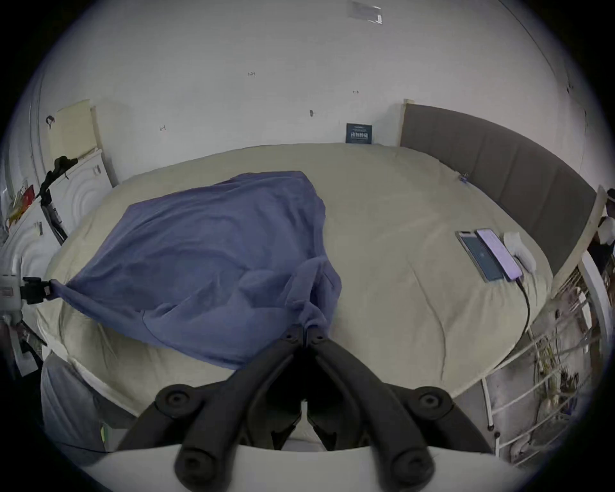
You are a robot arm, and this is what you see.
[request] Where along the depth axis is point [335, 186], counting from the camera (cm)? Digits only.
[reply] 45.8
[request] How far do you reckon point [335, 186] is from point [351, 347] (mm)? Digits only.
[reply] 387
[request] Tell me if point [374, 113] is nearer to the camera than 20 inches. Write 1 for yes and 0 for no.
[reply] 0
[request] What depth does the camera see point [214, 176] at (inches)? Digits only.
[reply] 22.3
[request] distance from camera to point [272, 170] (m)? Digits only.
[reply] 0.566
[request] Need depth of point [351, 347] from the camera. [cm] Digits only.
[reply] 18.5
